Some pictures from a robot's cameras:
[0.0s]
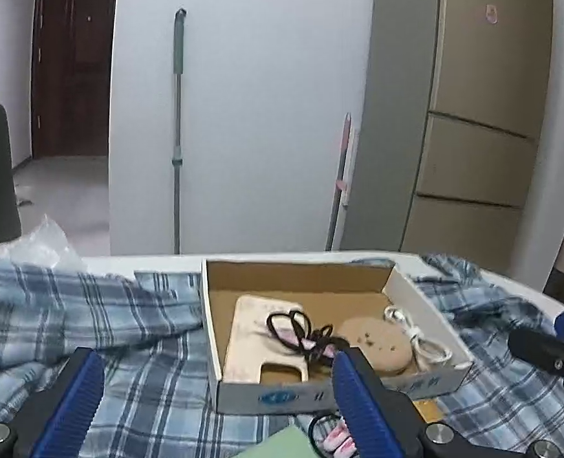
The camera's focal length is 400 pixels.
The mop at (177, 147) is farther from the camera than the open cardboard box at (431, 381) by 1.04 m.
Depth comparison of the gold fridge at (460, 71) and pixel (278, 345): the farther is the gold fridge at (460, 71).
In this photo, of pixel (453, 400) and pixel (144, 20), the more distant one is pixel (144, 20).
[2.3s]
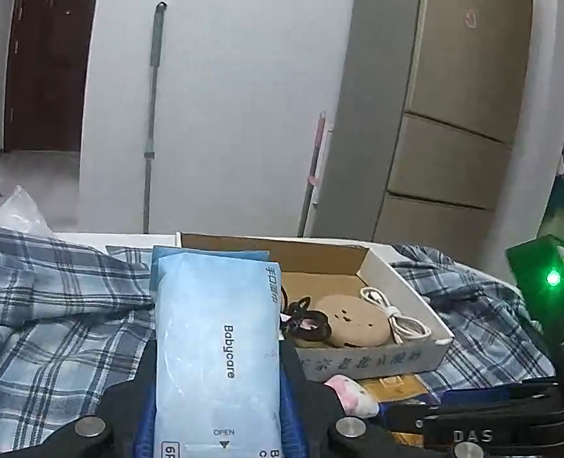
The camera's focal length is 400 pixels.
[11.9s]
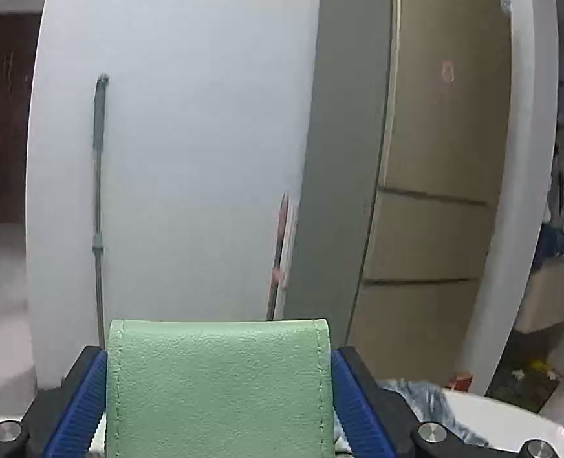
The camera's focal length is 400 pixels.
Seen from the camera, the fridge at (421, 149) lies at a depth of 1.01 m.
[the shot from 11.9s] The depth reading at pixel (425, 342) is 1.21 m.
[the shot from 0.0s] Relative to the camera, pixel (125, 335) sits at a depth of 0.32 m.
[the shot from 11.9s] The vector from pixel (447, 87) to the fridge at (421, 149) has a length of 0.21 m.
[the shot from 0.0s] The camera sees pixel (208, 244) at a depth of 1.55 m.
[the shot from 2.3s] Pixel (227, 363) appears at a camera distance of 0.10 m.
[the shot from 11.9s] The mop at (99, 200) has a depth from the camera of 1.15 m.
